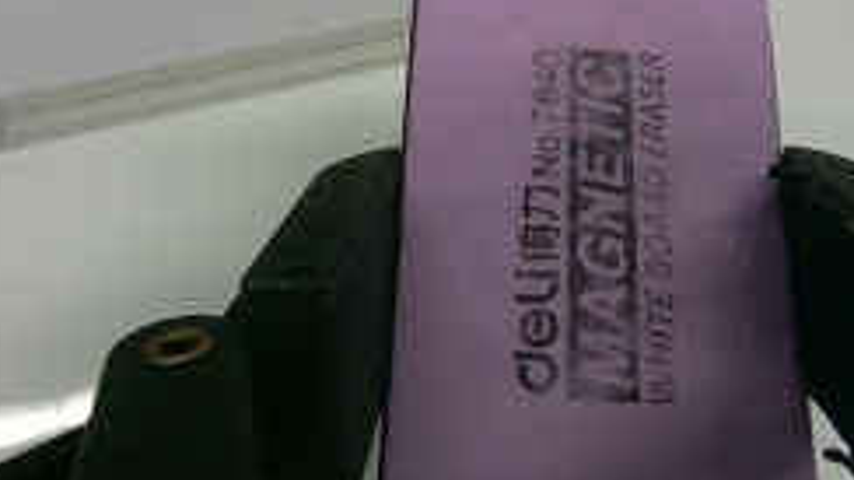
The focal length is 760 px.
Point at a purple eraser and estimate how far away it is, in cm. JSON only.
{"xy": [596, 439], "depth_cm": 8.0}
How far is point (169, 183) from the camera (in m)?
0.21
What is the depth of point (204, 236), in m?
0.20
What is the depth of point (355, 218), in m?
0.08
